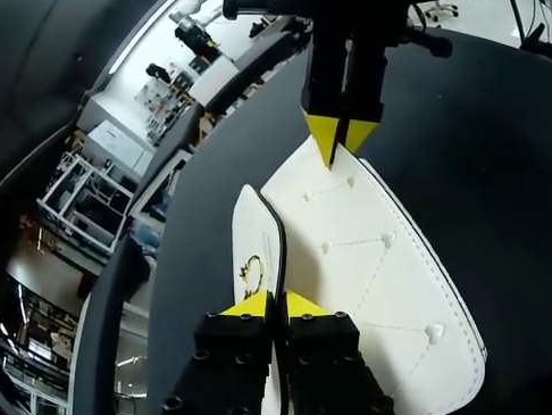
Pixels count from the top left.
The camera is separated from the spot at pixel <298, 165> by 0.190 m.
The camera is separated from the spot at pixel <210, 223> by 0.385 m.
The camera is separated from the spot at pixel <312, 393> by 0.052 m.
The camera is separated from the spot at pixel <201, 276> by 0.317 m.
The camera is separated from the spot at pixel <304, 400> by 0.049 m.
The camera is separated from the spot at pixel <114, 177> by 3.716 m.
